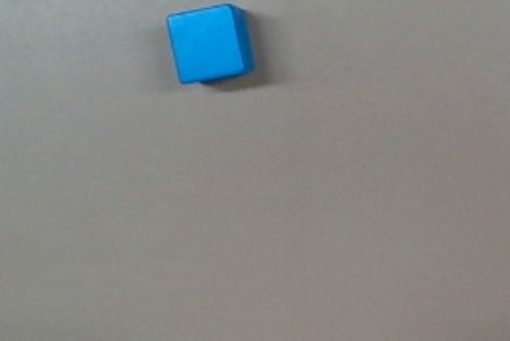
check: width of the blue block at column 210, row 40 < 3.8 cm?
no
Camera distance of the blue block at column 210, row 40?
20.7 in
